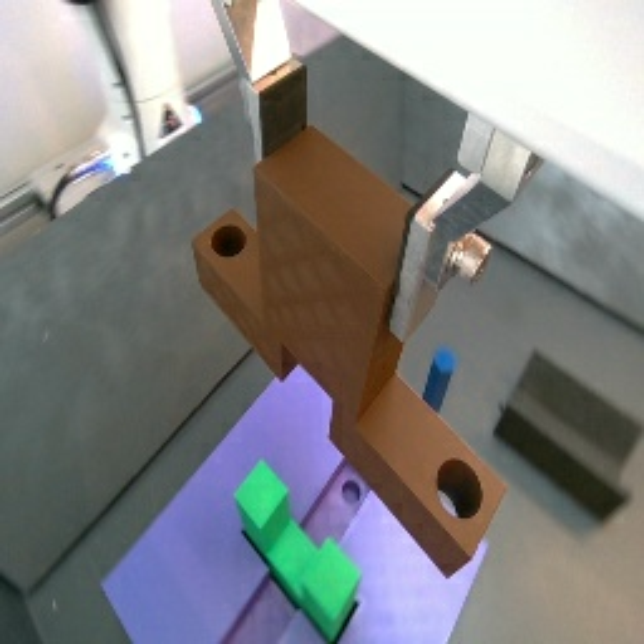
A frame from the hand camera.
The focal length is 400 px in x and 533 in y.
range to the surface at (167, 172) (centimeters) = 44.5
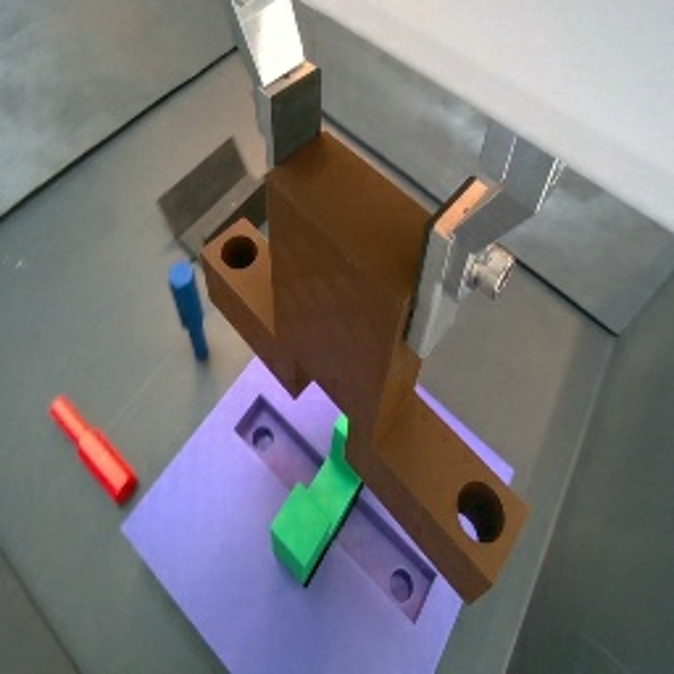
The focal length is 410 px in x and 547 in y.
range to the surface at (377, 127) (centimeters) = 58.0
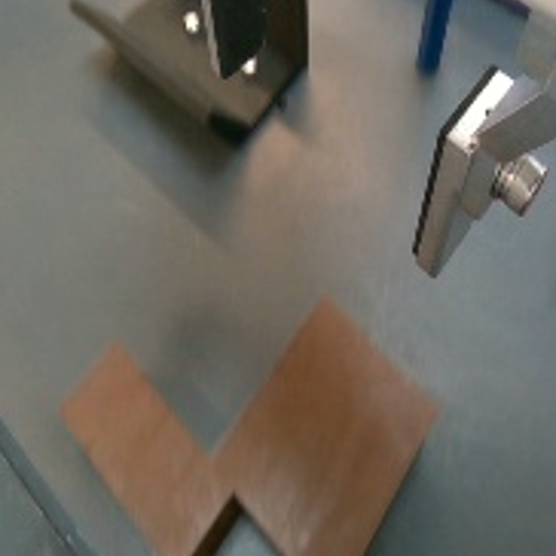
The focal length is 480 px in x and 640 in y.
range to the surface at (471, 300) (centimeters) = 23.8
